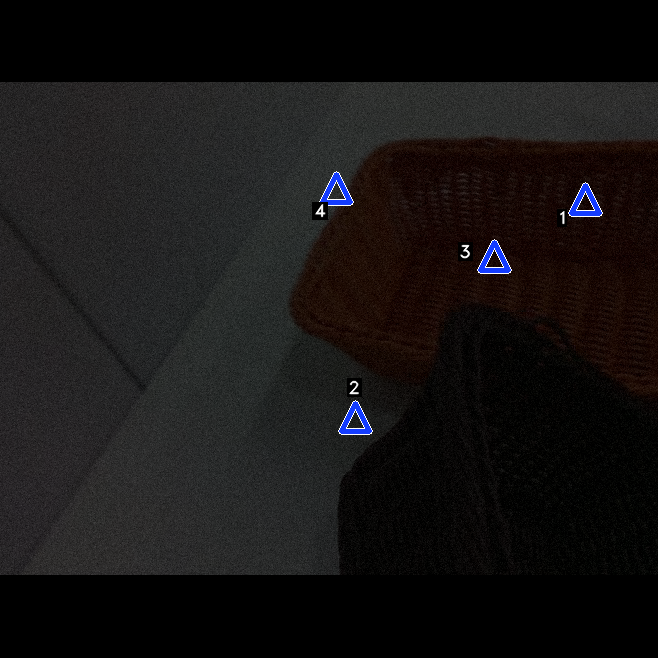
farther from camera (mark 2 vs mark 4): mark 4
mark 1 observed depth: 51 centimeters
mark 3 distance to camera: 57 centimeters
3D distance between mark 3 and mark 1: 9 centimeters
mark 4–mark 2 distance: 31 centimeters
